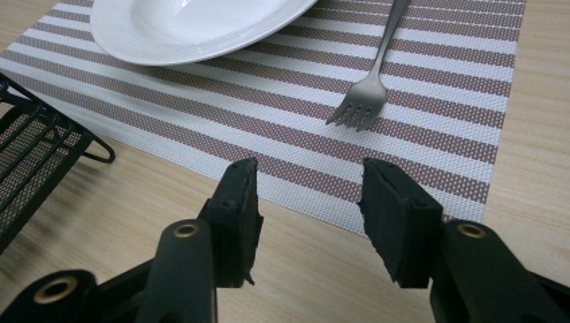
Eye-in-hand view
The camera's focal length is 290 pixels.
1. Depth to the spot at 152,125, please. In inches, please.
8.2 in
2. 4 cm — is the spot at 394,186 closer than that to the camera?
no
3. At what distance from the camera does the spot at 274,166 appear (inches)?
6.8 in
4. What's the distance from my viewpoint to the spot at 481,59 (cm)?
17.8 cm
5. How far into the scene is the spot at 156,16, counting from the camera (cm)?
25.7 cm
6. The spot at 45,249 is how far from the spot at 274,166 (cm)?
15.0 cm
